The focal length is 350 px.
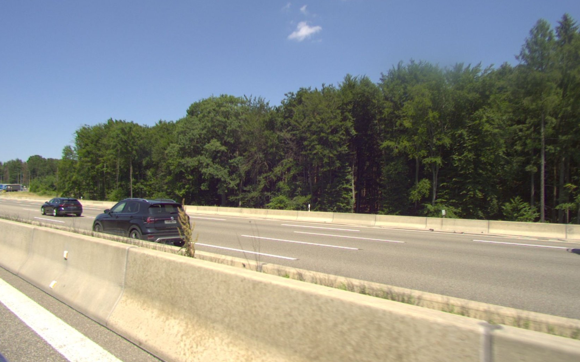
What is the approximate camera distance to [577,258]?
11731mm

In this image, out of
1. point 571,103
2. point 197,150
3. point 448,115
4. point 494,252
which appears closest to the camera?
point 494,252

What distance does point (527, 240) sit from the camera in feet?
58.9

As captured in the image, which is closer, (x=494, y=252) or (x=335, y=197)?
(x=494, y=252)

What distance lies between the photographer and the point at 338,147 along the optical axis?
60372 millimetres

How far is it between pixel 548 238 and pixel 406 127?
1091 inches

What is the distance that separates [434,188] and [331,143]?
659 inches

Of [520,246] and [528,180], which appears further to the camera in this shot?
[528,180]

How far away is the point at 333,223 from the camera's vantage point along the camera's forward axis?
89.3 feet

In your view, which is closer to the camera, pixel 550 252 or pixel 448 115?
pixel 550 252

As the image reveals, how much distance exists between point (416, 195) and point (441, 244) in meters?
34.5

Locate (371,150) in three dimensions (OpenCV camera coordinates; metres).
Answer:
(15.27, -5.50, 66.58)

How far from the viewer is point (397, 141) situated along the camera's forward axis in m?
51.1

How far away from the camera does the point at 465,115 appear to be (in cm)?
4964

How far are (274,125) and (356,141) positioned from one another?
14547mm

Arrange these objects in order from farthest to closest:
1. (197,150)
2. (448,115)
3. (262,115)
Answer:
(197,150)
(262,115)
(448,115)

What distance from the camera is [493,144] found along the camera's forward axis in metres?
45.2

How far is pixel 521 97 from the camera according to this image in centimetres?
4986

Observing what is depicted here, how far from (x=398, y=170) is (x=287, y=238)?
39835 mm

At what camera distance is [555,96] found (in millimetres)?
38250

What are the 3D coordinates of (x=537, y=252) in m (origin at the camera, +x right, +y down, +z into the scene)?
(8.88, 2.51, 13.09)

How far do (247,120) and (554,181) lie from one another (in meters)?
50.9

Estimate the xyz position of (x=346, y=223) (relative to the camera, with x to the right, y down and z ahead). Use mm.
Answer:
(4215, 3105, 26734)
